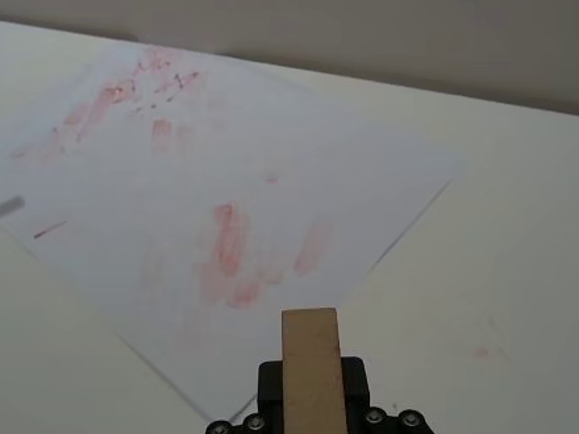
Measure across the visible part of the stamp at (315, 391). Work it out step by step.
True span ≈ 1.8 cm
Endpoints: (283, 393), (343, 390)
Span in pixels = sqrt((343 - 283)^2 + (393 - 390)^2) = 60 px
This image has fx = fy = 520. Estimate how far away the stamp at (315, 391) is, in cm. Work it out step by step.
Distance = focal length * true span / span in pixels = 520 * 1.8 / 60 = 15.6 cm
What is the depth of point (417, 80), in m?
0.355
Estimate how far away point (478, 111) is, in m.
0.329
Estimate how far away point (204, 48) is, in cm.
39.2
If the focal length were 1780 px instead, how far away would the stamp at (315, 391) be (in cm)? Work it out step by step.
Distance = focal length * true span / span in pixels = 1780 * 1.8 / 60 = 53.4 cm
